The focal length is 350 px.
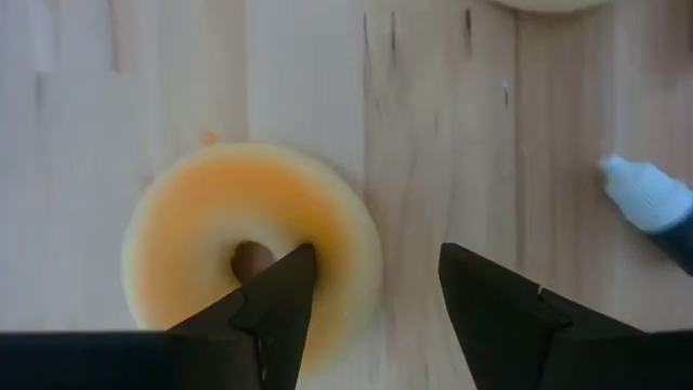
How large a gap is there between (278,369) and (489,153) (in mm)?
102

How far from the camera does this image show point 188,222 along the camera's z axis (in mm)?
123

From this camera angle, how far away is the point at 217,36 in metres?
0.138

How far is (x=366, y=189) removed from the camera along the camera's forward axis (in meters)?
0.133

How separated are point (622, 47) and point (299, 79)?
4.66 inches

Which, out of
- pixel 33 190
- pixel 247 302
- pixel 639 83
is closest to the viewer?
pixel 247 302

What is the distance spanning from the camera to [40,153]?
0.145 m

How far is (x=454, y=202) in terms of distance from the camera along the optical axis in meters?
0.130

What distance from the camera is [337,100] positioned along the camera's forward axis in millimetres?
134

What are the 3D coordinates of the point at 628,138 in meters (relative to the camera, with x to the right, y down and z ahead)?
(0.101, -0.022, 0.125)

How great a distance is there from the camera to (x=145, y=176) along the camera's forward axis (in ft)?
0.462

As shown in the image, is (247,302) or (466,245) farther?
(466,245)

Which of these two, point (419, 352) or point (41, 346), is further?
point (419, 352)

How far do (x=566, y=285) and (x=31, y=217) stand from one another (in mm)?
214

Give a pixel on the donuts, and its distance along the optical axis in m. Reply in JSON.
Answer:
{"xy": [179, 260], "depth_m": 0.124}

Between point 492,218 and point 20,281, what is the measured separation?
193mm

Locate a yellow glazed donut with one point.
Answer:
(217, 217)

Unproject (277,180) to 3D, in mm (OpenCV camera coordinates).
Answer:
(-24, -6, 118)

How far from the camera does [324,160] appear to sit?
0.135 metres
